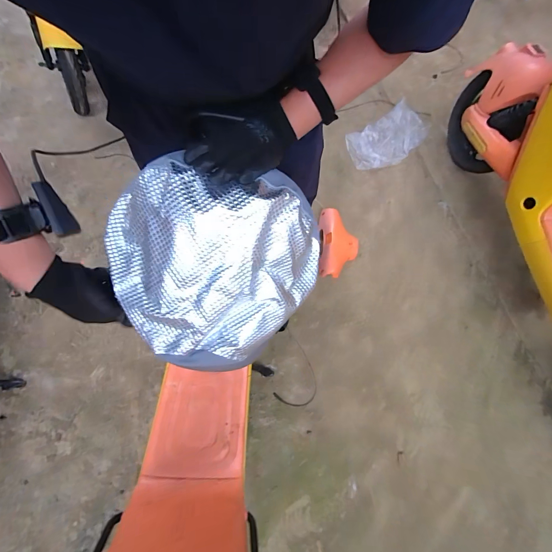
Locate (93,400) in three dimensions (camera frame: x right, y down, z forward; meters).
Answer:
(-0.735, 0.502, 1.141)

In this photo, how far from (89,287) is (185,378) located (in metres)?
0.538

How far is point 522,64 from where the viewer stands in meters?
1.020

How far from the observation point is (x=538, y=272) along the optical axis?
0.966 metres

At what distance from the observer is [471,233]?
1270 millimetres

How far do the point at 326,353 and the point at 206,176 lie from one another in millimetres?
956

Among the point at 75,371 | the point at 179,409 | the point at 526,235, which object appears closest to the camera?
the point at 179,409

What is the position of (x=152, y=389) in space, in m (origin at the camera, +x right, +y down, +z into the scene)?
(-0.501, 0.458, 1.144)

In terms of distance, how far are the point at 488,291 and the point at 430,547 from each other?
969 millimetres

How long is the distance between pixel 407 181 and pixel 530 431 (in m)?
1.108

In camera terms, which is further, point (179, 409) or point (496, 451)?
point (496, 451)

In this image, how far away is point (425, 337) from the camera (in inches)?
45.66

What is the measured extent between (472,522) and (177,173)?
4.588 feet

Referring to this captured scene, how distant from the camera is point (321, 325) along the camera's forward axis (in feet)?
3.900

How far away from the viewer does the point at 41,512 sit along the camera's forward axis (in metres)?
1.016

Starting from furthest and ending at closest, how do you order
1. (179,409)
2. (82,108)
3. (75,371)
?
(82,108)
(75,371)
(179,409)

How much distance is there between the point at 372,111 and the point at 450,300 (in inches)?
38.69

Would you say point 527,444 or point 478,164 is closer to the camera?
point 527,444

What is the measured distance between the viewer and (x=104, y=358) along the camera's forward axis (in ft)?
3.895

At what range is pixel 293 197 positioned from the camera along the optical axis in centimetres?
38.5

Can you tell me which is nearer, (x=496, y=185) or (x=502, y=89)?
(x=502, y=89)

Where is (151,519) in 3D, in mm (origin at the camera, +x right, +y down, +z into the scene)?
(-304, 595, 689)

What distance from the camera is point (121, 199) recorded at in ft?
1.383
